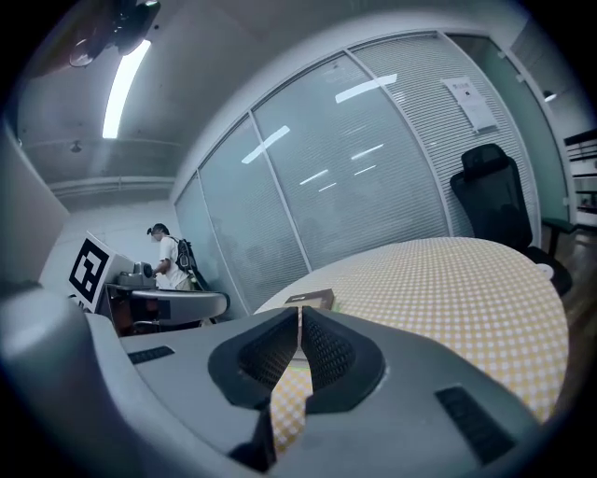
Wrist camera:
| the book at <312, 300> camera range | 40 cm |
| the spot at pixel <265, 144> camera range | 112 cm |
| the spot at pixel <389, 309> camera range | 30 cm |
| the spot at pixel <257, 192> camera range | 125 cm |
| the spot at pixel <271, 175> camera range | 115 cm |
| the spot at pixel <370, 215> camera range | 90 cm |
